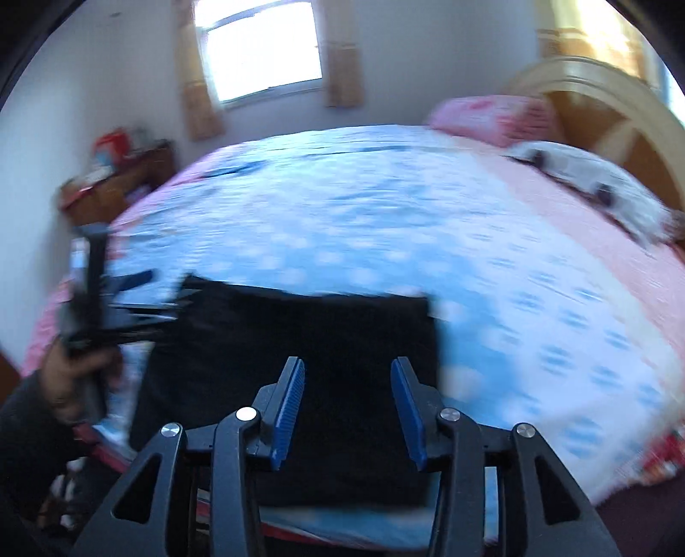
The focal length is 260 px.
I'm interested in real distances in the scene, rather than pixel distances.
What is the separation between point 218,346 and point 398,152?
0.763 m

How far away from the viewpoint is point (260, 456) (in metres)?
0.063

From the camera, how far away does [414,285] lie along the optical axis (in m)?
0.287

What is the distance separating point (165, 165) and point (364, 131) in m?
2.038

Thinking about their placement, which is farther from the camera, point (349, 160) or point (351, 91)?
point (351, 91)

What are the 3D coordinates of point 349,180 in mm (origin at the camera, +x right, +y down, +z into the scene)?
(9, -263, 565)

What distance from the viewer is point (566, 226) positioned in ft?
1.156

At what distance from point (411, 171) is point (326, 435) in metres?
0.601

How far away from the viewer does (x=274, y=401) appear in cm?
8.8

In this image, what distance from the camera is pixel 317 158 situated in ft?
2.491

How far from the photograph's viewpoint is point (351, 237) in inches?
15.10

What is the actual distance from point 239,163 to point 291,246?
720 millimetres

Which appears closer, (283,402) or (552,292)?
(283,402)

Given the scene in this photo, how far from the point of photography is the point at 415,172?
0.580m

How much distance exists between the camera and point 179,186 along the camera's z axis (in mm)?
776

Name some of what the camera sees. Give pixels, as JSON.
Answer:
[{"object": "pants", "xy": [308, 342]}]

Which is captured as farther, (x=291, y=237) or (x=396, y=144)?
(x=396, y=144)

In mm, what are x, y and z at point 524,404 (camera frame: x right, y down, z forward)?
(135, 83, 153)
